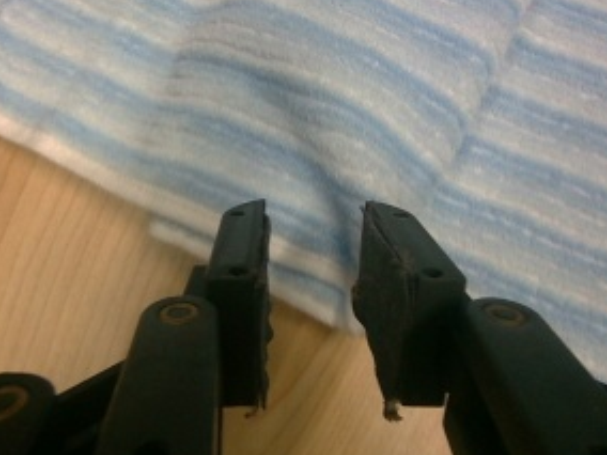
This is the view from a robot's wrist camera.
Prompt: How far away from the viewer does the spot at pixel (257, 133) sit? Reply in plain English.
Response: Relative to the camera, the spot at pixel (257, 133) sits at a depth of 0.156 m.

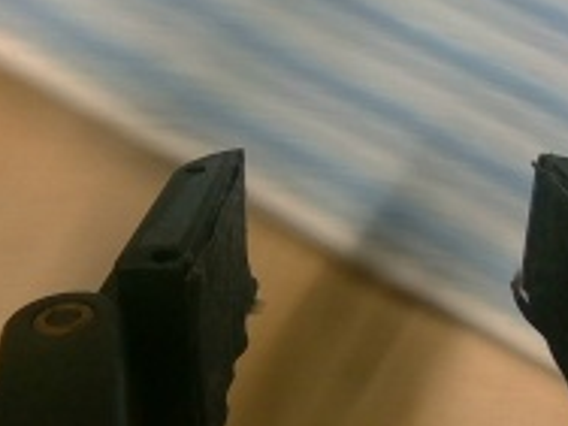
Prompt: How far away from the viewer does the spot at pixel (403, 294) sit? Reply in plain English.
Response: Relative to the camera, the spot at pixel (403, 294) sits at a depth of 0.153 m.

